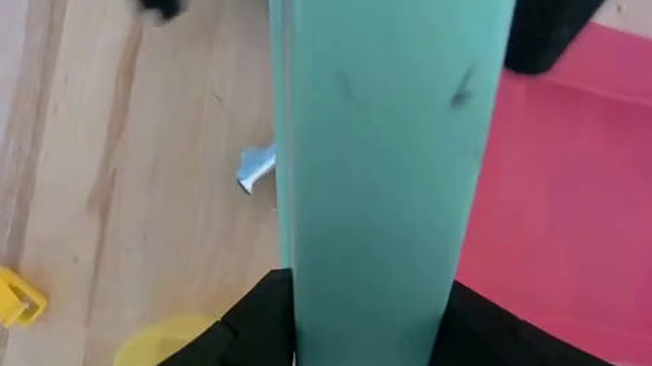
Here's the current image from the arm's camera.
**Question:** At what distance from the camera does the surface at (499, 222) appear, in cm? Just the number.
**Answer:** 31.0

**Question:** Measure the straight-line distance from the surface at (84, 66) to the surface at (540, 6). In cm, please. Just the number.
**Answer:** 27.9

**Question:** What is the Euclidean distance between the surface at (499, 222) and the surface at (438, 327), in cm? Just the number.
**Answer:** 24.8

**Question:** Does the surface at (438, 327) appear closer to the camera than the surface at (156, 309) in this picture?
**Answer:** yes

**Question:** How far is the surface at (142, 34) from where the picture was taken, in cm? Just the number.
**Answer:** 27.8

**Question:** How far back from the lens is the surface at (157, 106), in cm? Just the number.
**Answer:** 27.8

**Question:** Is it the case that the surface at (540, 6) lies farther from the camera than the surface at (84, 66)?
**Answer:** no

